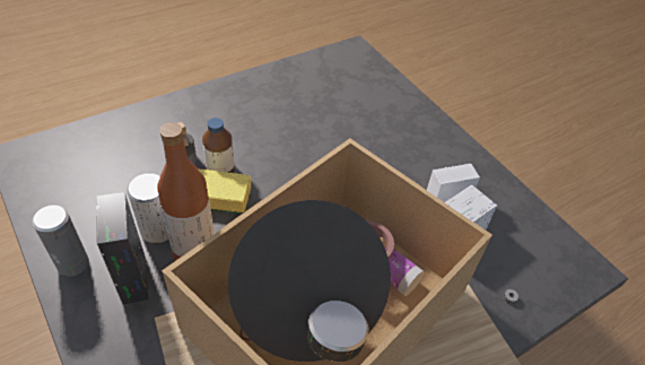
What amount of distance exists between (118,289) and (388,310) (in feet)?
1.470

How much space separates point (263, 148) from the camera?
1.201 metres

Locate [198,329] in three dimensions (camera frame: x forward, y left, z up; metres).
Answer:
(0.816, 0.184, -0.218)

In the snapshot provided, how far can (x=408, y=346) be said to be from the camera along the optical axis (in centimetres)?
85.3

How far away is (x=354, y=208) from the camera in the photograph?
1082mm

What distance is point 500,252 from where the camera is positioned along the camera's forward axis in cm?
104.9

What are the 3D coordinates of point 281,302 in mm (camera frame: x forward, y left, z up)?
(800, 59, -174)

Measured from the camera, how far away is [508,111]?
243.8 centimetres

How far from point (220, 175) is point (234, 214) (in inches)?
3.15

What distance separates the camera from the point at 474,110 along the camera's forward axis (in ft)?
7.967

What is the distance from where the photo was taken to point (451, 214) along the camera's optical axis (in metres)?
0.890

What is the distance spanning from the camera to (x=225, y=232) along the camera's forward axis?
83.3 cm

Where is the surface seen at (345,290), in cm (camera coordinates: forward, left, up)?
(81.5, -3.3, -16.1)

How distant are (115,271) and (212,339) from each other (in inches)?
7.78

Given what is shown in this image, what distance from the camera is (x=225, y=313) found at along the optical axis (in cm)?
92.5
